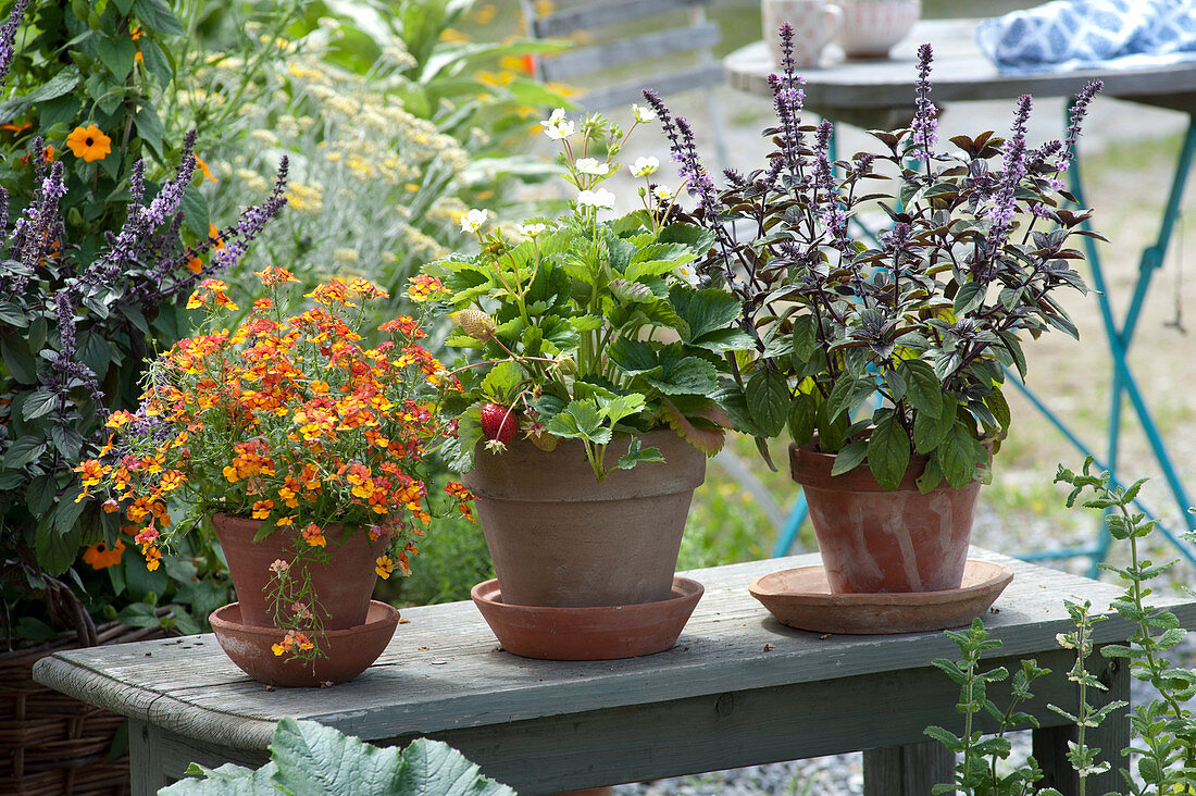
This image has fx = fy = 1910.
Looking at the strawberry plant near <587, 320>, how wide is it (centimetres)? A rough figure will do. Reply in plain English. The estimated width of the strawberry plant near <587, 320> is 26 centimetres.
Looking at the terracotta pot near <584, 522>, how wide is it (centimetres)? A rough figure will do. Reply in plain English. The estimated width of the terracotta pot near <584, 522> is 15 centimetres.
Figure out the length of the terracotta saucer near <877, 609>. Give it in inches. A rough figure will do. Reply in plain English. The physical length of the terracotta saucer near <877, 609> comes to roughly 8 inches.
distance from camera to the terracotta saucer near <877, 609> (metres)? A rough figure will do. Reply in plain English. Seen from the camera, the terracotta saucer near <877, 609> lies at a depth of 1.49 metres.
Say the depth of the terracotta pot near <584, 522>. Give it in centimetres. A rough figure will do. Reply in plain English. The distance from the camera to the terracotta pot near <584, 522> is 143 centimetres.
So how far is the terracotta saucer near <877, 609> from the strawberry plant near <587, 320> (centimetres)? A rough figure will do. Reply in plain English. The terracotta saucer near <877, 609> and the strawberry plant near <587, 320> are 33 centimetres apart.
